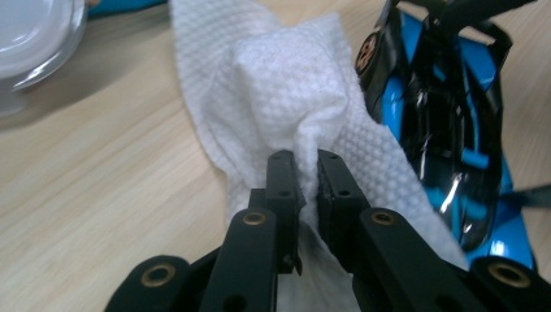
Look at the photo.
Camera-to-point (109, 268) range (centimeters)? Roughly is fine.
9 cm
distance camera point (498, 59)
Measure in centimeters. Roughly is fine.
14 cm
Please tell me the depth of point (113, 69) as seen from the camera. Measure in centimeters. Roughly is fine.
12 cm
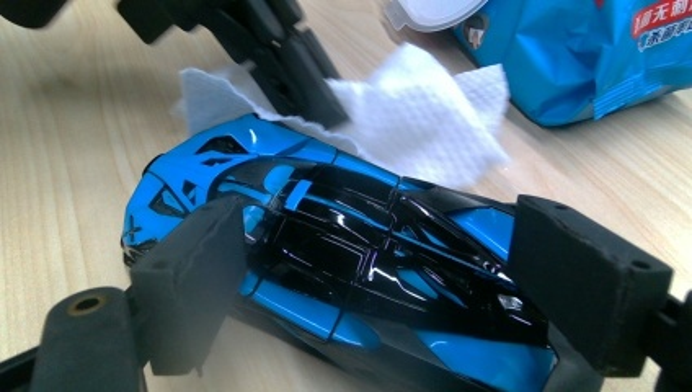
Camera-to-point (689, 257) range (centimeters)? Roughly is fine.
14 cm
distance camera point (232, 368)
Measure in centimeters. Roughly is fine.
11 cm
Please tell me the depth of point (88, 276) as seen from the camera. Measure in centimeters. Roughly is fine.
12 cm
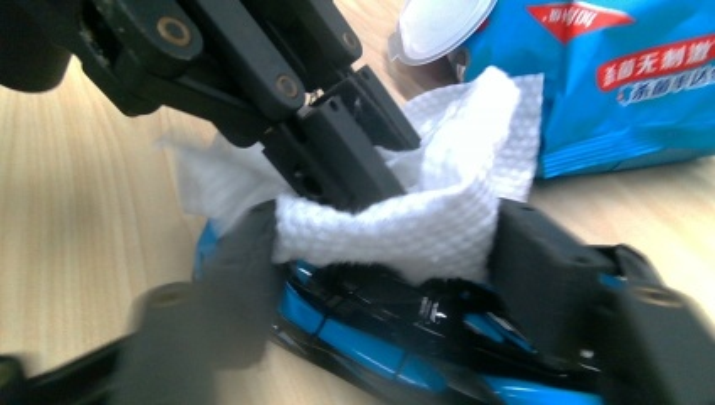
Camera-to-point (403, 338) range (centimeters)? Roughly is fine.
10 cm
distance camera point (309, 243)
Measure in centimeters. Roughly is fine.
8 cm
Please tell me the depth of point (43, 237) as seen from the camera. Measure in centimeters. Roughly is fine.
15 cm
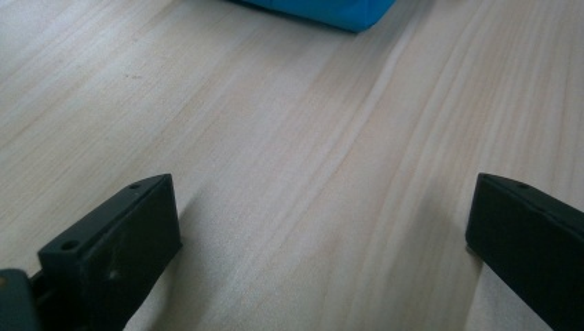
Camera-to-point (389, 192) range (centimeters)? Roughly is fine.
10 cm
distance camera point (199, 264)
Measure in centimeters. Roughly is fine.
9 cm
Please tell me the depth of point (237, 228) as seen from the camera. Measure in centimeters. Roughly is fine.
10 cm
